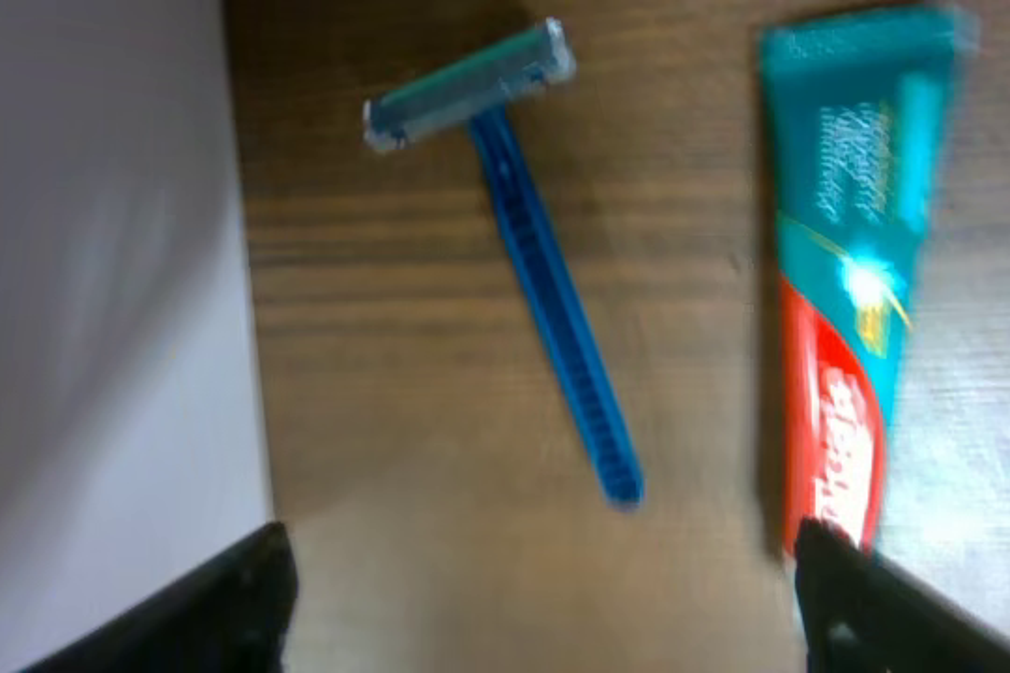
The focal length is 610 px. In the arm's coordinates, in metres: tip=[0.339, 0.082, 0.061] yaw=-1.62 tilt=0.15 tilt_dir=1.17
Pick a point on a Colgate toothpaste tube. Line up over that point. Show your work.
Colgate toothpaste tube: pixel (861, 68)
Where the gripper would land: (566, 382)
Error right in the picture ≈ 0.055 m
Error up in the picture ≈ 0.073 m
Picture right, in the arm's axes = (cos(yaw), sin(yaw)) = (cos(-1.62), sin(-1.62)) = (-0.049, -0.999)
Picture up, in the arm's axes = (-sin(yaw), cos(yaw)) = (0.999, -0.049)
Move = error right × picture right + error up × picture up = 0.055 × (-0.049, -0.999) + 0.073 × (0.999, -0.049) = (0.070, -0.059) m
Target = tip + move = (0.339, 0.082) + (0.070, -0.059) = (0.409, 0.023) m
Distance to move = √(0.070² + (-0.059)²) = 0.092 m
Lined up to begin with (within 0.02 m)? 0.092 ≥ 0.02, so no
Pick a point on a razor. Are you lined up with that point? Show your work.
Razor: pixel (462, 94)
Where the gripper would land: (566, 382)
Error right in the picture ≈ -0.020 m
Error up in the picture ≈ 0.067 m
Picture right, in the arm's axes = (cos(yaw), sin(yaw)) = (cos(-1.62), sin(-1.62)) = (-0.049, -0.999)
Picture up, in the arm's axes = (-sin(yaw), cos(yaw)) = (0.999, -0.049)
Move = error right × picture right + error up × picture up = -0.020 × (-0.049, -0.999) + 0.067 × (0.999, -0.049) = (0.068, 0.017) m
Target = tip + move = (0.339, 0.082) + (0.068, 0.017) = (0.407, 0.099) m
Distance to move = √(0.068² + 0.017²) = 0.070 m
Lined up (within 0.02 m)? 0.070 ≥ 0.02, so no
